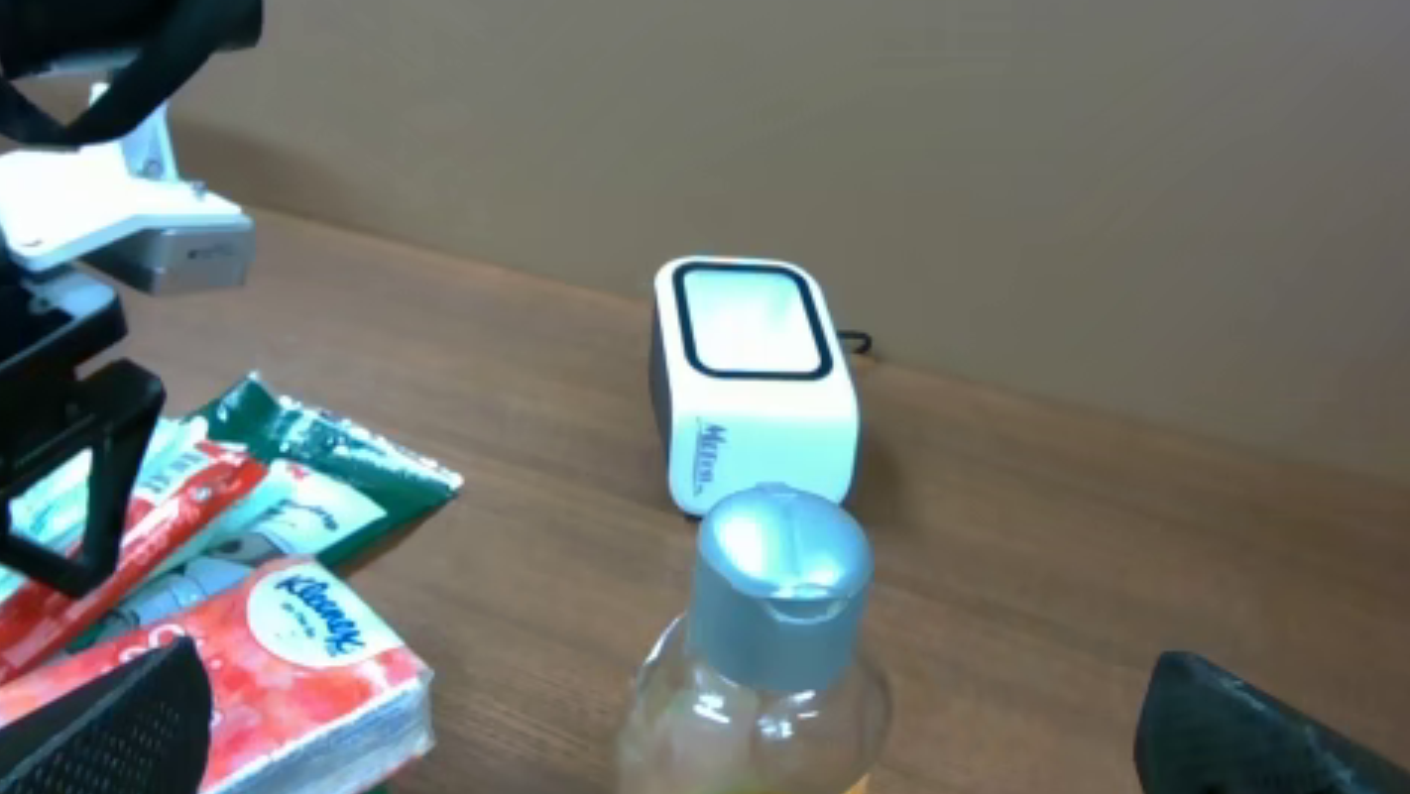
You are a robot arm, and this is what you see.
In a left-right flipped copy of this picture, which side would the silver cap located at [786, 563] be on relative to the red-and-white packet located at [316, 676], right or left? Left.
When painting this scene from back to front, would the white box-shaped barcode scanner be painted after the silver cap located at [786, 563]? No.
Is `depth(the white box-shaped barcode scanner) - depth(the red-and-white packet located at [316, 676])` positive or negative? Positive.
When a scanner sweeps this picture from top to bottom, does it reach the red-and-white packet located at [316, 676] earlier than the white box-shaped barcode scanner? No.
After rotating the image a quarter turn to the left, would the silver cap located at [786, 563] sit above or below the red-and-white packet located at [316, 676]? Above.
